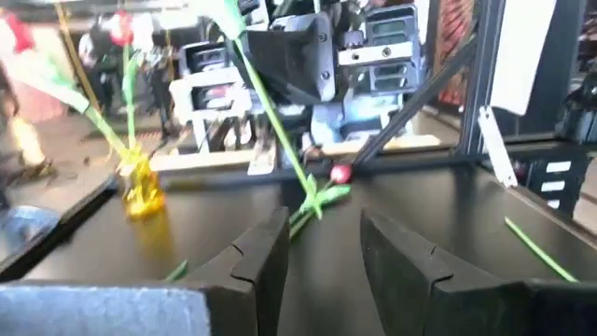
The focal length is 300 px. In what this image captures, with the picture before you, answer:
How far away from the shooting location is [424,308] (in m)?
0.06

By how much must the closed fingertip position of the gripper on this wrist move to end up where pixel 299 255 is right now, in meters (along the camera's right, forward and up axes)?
(-0.011, 0.270, -0.087)

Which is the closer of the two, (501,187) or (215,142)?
(501,187)

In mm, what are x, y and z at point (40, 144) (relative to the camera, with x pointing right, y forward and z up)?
(-3679, 4231, 371)

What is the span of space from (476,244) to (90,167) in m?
3.89

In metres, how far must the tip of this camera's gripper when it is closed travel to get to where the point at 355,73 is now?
0.14

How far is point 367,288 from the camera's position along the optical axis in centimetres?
32.1

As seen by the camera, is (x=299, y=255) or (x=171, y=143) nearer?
(x=299, y=255)

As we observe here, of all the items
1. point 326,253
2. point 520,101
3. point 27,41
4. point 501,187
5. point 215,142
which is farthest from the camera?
point 520,101

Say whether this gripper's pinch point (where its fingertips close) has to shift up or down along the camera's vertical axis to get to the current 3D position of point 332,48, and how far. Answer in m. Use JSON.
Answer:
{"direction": "up", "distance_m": 0.099}

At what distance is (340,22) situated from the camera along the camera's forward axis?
0.21 meters

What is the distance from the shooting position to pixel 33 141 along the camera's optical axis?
3.85m

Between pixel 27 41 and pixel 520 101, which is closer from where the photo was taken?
pixel 27 41

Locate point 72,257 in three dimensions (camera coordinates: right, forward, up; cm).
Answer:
(-31.6, 41.4, -12.0)

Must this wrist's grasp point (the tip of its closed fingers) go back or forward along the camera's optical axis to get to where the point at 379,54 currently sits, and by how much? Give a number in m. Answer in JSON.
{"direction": "forward", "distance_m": 0.093}

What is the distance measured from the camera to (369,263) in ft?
0.31

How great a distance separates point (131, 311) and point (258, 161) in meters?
0.61

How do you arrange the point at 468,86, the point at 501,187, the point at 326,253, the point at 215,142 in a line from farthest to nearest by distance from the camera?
the point at 215,142
the point at 468,86
the point at 501,187
the point at 326,253

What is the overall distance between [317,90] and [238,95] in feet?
0.20

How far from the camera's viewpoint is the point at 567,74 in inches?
75.09

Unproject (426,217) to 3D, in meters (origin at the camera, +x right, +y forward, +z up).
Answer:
(0.182, 0.434, -0.067)

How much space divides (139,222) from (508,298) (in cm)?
53.2

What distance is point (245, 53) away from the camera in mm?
152

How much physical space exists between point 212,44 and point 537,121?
262.7 centimetres

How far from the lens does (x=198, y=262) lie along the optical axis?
1.252 ft

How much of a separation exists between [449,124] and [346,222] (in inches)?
141.67

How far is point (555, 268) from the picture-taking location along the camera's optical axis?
1.062 feet
